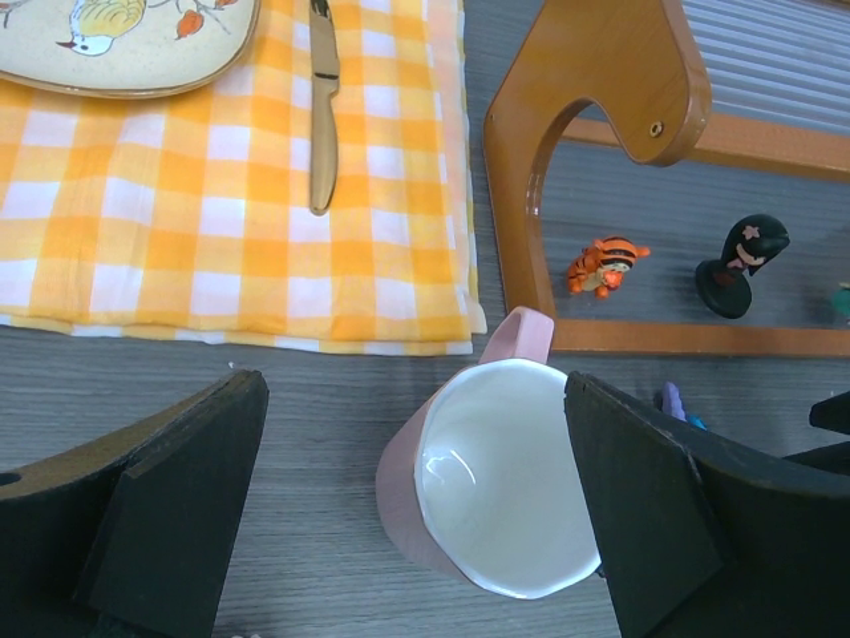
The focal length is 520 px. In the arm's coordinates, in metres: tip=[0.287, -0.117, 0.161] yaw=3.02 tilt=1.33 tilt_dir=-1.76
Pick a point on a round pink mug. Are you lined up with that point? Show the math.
Round pink mug: at (399, 499)
Where the gripper would land if lowered straight down: (341, 468)
Offset right in the image: about 0.012 m
Offset up in the image: about -0.024 m
Image right, in the arm's axes = (cos(yaw), sin(yaw)) = (cos(3.02), sin(3.02)) = (-0.993, 0.121)
Image up, in the arm's axes = (-sin(yaw), cos(yaw)) = (-0.121, -0.993)
Move = offset right * image right + offset up * image up = 0.012 * (-0.993, 0.121) + (-0.024) * (-0.121, -0.993) = (-0.009, 0.025) m
New position = tip + move = (0.287, -0.117) + (-0.009, 0.025) = (0.278, -0.092) m
Length of the move = sqrt((-0.009)^2 + 0.025^2) = 0.027 m
Lined up (within 0.02 m)? 0.027 >= 0.02, so no
